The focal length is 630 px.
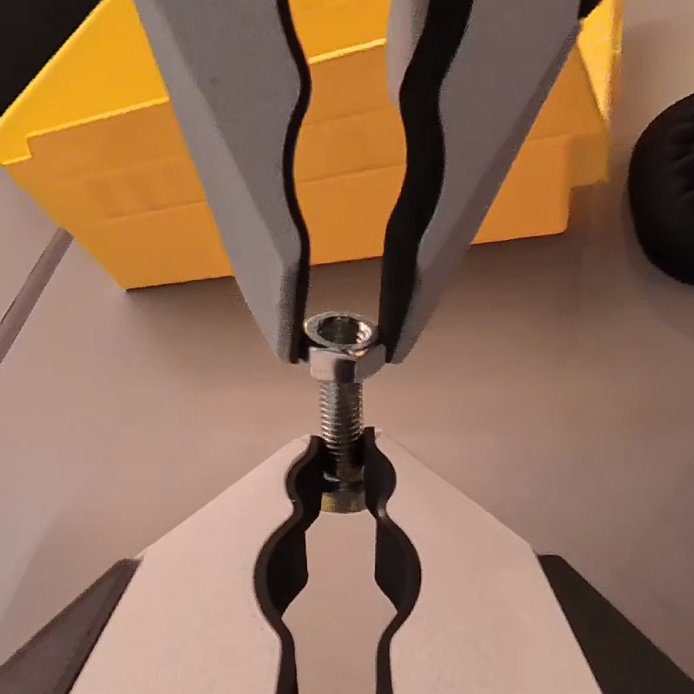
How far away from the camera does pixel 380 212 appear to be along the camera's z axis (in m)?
0.325

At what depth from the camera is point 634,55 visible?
402 millimetres

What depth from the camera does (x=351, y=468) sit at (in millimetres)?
139

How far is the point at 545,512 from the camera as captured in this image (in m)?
0.213

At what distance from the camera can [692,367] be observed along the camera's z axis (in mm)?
238

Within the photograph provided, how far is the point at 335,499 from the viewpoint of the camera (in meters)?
0.142

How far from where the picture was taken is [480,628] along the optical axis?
76 millimetres

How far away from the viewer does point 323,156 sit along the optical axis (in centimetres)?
30.7

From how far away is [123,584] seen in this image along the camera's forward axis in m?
0.085
